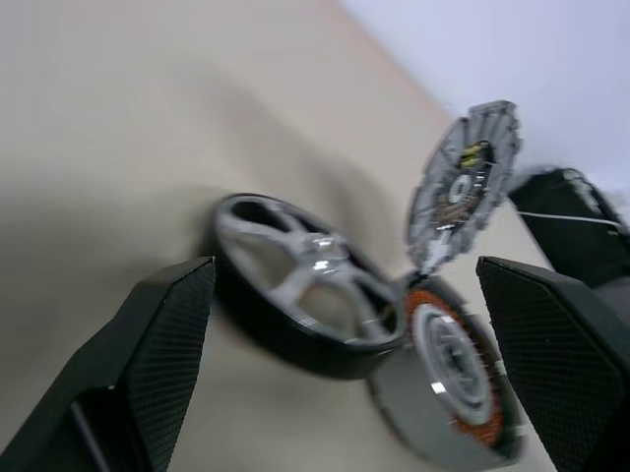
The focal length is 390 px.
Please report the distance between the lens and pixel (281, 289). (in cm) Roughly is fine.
12
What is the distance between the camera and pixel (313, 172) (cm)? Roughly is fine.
24
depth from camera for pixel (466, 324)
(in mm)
216
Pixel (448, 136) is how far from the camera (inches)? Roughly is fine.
7
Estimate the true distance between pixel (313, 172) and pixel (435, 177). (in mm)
83
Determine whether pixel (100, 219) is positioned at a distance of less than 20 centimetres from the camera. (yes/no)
Yes.
